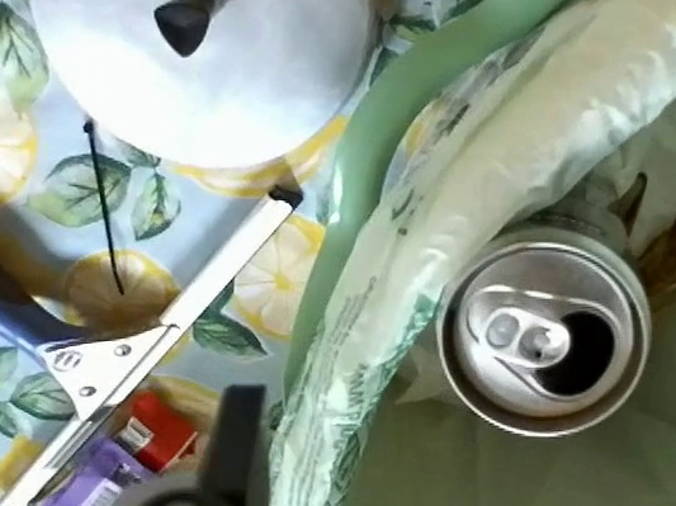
Q1. Checking: how far is the silver drink can from my camera right now? Give it in metres.
A1. 0.243 m

Q2. To pick up the silver drink can, how wide is it across? Give it in metres.
A2. 0.057 m

